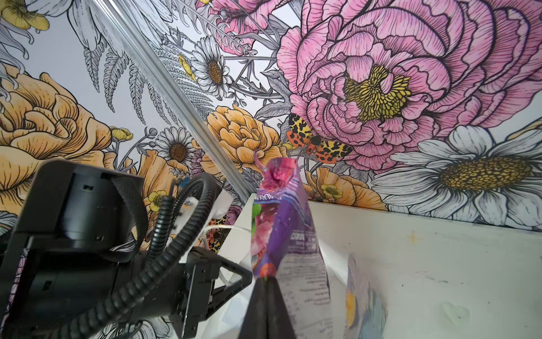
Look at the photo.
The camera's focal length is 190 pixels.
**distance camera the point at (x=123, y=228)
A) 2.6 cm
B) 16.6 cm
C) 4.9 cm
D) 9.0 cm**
B) 16.6 cm

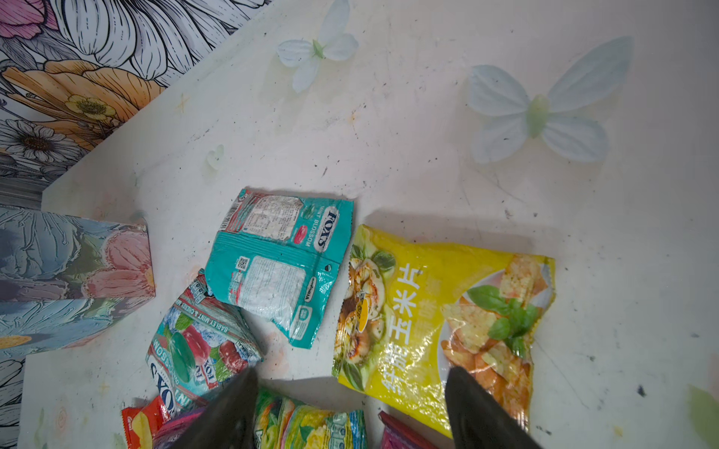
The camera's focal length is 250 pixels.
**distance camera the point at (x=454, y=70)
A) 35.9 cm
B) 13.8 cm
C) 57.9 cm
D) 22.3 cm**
D) 22.3 cm

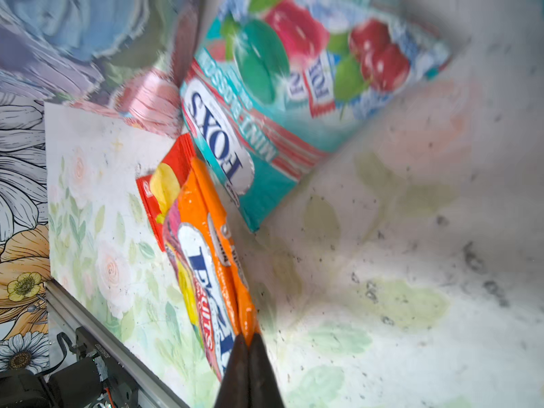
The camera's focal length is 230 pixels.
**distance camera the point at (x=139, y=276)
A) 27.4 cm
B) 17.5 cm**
A) 27.4 cm

